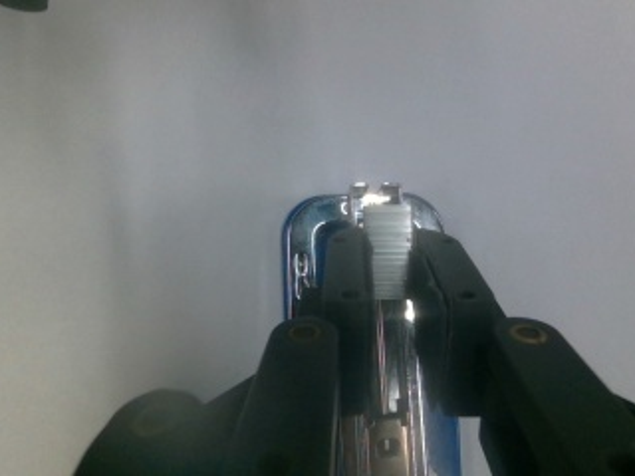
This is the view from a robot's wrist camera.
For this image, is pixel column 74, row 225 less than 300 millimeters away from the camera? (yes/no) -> yes
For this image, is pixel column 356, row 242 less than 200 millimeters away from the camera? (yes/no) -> yes
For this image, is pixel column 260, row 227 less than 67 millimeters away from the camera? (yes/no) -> no
